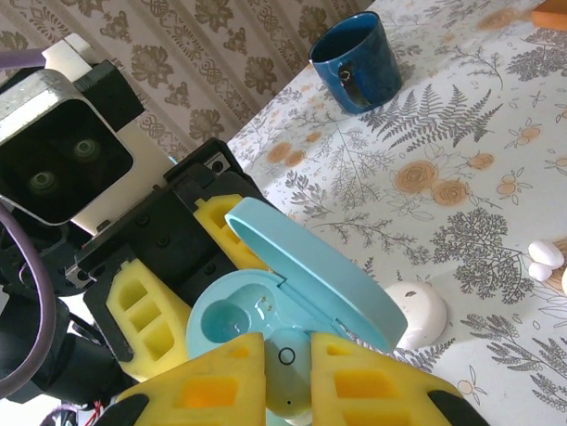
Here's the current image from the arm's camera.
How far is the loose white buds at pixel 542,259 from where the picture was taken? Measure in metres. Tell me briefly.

Roughly 0.231 meters from the viewpoint.

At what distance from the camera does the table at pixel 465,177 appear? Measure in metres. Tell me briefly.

Roughly 0.314 meters.

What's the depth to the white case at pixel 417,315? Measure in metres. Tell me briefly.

0.244 meters.

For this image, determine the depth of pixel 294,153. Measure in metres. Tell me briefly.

0.487 meters or so.

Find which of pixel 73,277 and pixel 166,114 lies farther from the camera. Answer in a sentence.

My answer is pixel 166,114.

